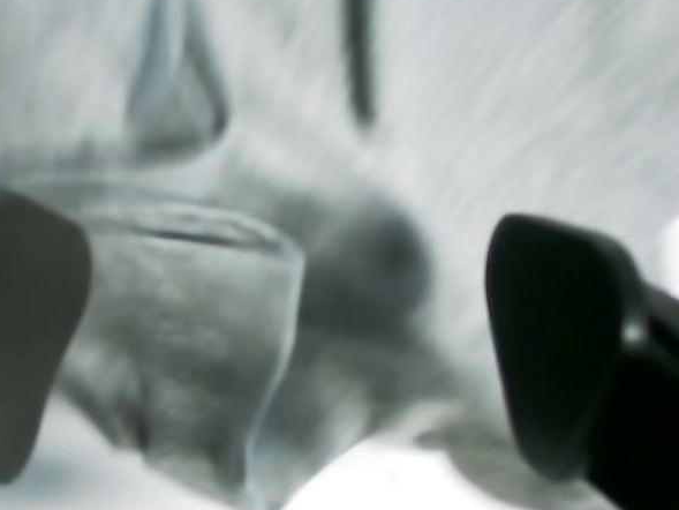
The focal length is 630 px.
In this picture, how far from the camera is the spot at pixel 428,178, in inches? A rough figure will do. Somewhere near 7 inches.
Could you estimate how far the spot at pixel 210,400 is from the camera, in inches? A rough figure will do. About 7 inches.
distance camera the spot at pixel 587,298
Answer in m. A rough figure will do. About 0.08 metres from the camera.
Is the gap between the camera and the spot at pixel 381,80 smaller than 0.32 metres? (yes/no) yes
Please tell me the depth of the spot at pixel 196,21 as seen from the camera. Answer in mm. I'd say 139 millimetres.
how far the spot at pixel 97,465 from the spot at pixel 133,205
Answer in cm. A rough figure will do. About 8 centimetres.
